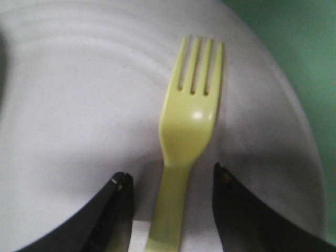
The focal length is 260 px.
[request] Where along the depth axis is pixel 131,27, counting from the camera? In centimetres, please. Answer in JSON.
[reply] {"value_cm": 12.1}
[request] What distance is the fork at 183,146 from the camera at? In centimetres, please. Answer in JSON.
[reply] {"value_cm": 11.8}
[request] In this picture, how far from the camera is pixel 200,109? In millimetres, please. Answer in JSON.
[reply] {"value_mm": 114}
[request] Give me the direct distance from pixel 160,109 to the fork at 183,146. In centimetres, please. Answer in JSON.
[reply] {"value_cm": 2.1}
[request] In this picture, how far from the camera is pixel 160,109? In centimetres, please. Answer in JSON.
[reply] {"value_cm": 12.4}
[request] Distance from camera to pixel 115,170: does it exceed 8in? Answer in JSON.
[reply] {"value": false}
